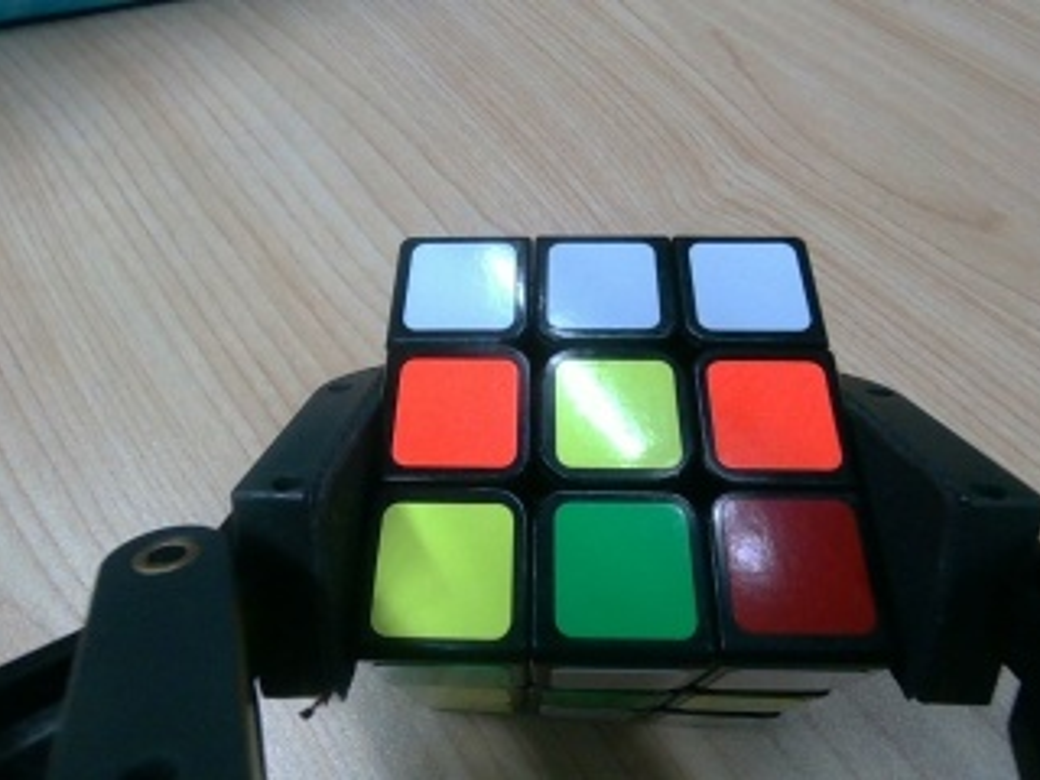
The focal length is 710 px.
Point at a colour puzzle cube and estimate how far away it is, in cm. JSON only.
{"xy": [619, 560], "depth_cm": 7.7}
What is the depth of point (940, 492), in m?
0.067
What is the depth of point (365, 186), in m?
0.180
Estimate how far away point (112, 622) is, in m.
0.059
